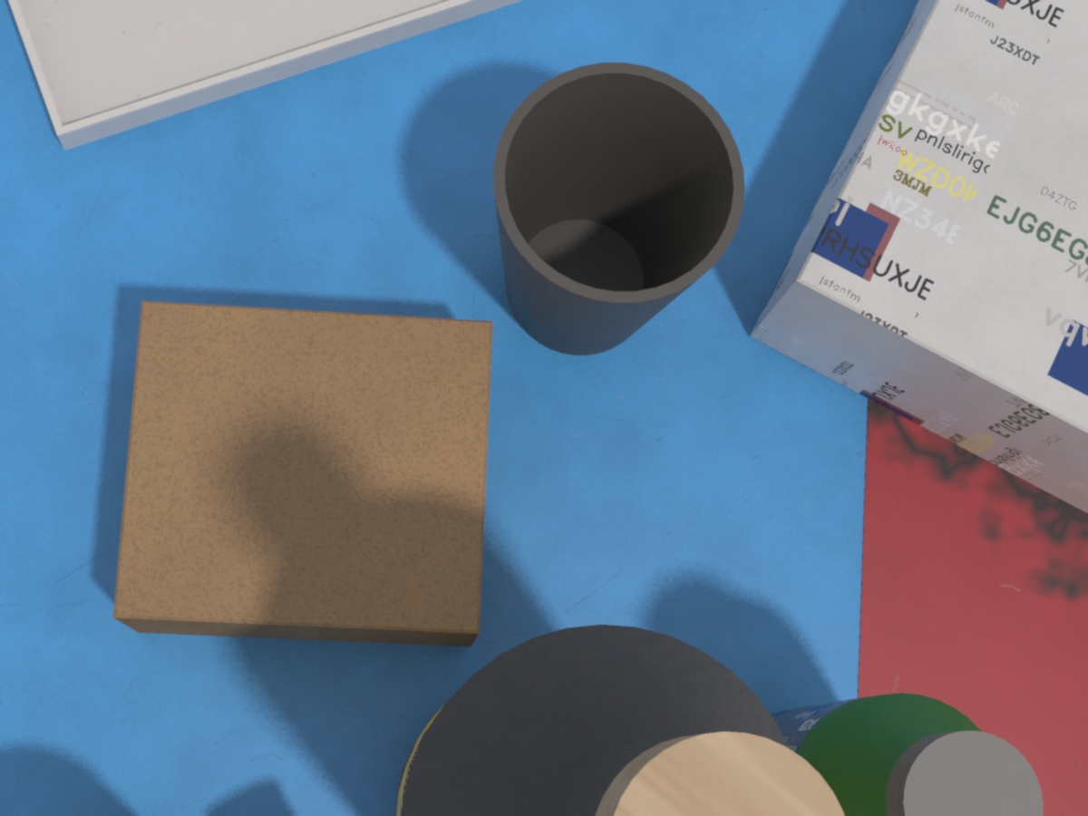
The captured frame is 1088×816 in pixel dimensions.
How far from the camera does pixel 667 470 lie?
0.521m

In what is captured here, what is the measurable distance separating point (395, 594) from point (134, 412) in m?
0.087

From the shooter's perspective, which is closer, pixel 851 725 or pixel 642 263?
pixel 851 725

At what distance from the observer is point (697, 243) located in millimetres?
469

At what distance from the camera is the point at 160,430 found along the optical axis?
45.9 centimetres

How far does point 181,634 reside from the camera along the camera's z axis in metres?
0.495

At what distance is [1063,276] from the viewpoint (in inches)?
18.83

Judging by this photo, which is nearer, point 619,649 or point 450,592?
point 619,649

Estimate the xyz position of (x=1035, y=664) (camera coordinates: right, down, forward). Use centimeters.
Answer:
(15.0, 7.8, 51.8)

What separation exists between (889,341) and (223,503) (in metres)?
0.191

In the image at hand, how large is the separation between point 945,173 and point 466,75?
15.7 centimetres

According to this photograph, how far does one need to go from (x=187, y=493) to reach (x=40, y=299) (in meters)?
0.099

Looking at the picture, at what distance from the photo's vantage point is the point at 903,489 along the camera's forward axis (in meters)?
0.526

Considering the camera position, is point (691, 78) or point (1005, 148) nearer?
point (1005, 148)

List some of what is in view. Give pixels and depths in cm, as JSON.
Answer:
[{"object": "box", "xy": [306, 475], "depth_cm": 46.0}]

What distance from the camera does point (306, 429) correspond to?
1.520 feet

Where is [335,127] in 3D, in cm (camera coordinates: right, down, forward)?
(-6.6, -8.9, 53.5)

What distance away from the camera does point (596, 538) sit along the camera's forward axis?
51.5cm
